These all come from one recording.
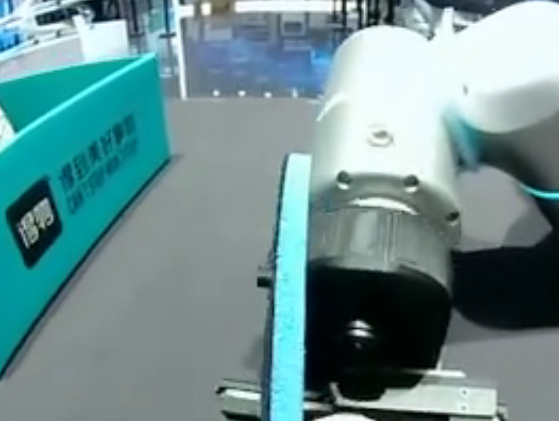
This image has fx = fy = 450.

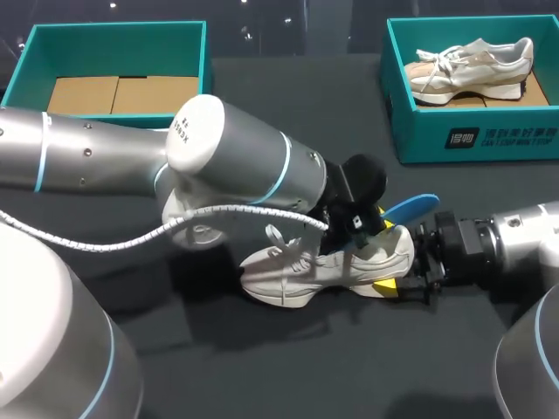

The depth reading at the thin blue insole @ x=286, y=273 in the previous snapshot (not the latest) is 120 millimeters.
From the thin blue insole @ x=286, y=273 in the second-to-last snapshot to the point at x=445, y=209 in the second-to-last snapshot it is 134 millimeters.
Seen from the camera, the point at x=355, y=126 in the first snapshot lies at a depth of 253 millimeters.
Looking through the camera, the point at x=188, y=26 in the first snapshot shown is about 5407 millimeters away.
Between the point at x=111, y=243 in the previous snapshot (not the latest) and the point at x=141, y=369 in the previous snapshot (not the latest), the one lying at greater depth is the point at x=111, y=243 in the previous snapshot (not the latest).
